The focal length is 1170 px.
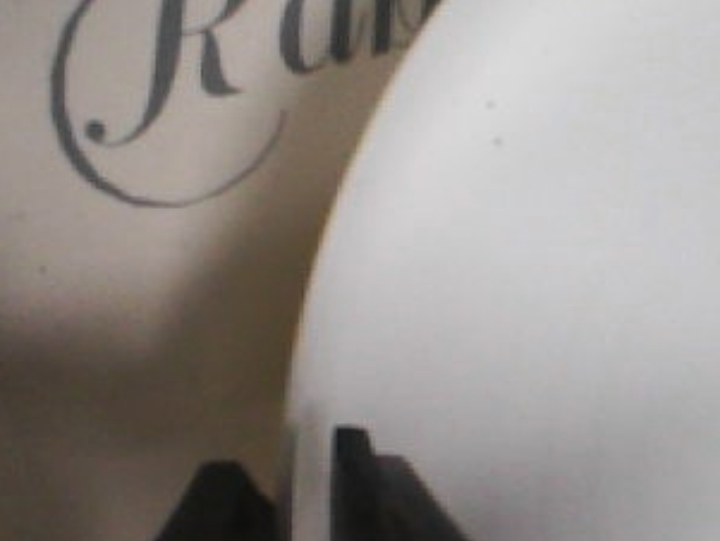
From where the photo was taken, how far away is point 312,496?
140 mm

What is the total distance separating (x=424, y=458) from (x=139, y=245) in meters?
0.04

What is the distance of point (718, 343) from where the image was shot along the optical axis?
17.0cm

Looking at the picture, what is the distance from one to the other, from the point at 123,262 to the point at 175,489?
2.8cm

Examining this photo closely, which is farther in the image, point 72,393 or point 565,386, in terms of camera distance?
point 565,386

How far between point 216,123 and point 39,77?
2.2 centimetres

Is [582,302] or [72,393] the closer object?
[72,393]

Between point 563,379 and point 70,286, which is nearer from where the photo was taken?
point 70,286

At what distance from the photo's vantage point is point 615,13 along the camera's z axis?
162mm

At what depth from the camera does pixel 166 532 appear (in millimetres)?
104

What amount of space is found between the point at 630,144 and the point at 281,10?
0.172 feet

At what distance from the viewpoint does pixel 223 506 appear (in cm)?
10.9

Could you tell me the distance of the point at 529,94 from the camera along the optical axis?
158 mm

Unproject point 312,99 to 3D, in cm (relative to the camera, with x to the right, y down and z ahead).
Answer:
(-0.6, -2.2, 14.9)

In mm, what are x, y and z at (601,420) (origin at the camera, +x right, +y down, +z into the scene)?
(33, 20, 162)

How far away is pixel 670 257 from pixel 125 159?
0.254 feet

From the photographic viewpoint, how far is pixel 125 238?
0.14 metres

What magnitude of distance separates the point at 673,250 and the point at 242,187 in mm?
63

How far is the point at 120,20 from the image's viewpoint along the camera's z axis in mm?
141

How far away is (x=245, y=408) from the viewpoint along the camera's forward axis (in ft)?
0.47

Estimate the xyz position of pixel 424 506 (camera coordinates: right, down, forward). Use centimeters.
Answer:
(0.6, 2.2, 11.1)
